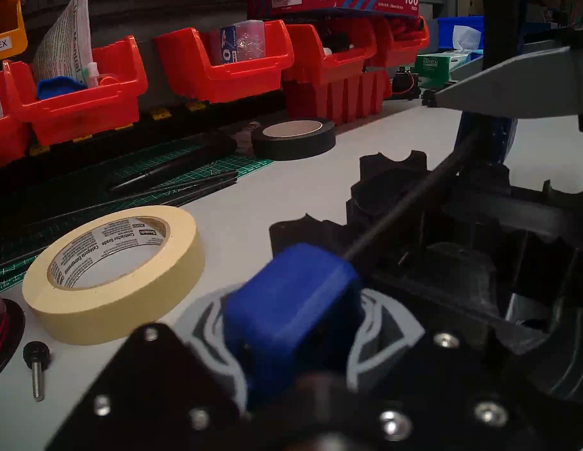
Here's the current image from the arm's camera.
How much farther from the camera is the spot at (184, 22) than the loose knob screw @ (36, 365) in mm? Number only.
258

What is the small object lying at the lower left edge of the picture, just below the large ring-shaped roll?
It is a screw with a black knob-like head.

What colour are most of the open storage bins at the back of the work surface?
Most of the open storage bins are red.

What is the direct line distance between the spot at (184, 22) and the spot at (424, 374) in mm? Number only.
495

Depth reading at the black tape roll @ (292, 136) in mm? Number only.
357

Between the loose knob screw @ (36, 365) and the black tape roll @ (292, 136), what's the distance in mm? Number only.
309

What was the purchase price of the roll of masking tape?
The photo cannot show its price.

